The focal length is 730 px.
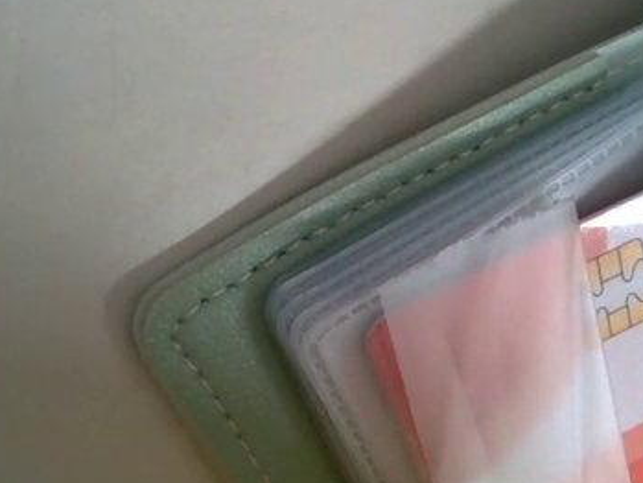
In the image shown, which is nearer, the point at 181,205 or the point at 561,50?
the point at 181,205

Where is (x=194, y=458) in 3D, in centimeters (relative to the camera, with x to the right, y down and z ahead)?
(-1.3, 2.3, 7.6)

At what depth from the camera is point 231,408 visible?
0.244 feet

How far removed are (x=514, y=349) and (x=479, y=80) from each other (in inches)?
1.24

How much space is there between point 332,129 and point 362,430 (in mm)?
32

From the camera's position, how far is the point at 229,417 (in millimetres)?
75

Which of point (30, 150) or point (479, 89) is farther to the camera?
point (479, 89)

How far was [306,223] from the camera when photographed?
7.3 centimetres

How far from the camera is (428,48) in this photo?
0.080m

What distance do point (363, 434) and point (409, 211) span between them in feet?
0.080

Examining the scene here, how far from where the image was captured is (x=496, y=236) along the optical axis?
0.075 metres

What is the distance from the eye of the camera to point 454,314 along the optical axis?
0.075 meters

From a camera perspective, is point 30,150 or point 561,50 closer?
point 30,150

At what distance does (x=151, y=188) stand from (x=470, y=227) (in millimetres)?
32

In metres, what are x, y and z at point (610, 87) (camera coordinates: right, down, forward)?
(0.034, -0.018, 0.084)

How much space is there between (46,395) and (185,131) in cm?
2.6

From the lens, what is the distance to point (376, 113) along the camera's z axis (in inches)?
3.06

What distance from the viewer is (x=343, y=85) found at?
75 mm

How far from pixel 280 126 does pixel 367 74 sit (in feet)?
0.037

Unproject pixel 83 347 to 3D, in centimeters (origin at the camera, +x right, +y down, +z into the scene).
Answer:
(-2.1, 1.0, 6.6)

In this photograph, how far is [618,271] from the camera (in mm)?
80
